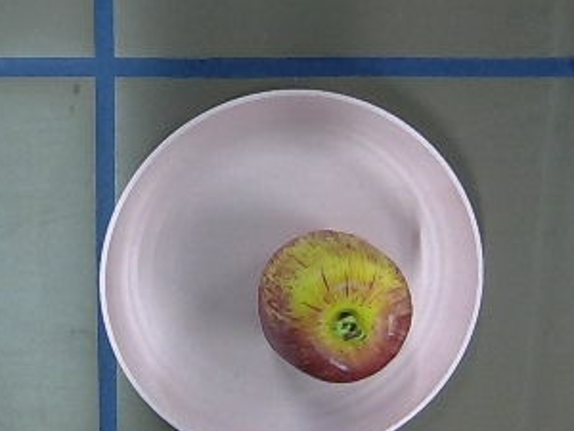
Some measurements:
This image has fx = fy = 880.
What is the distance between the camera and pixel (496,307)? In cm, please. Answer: 51.2
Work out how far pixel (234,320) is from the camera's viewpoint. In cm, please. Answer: 48.6
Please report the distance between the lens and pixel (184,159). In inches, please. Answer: 17.8
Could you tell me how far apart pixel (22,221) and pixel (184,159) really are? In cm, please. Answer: 9.5
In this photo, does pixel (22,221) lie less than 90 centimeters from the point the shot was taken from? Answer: Yes
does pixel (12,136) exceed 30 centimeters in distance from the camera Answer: Yes
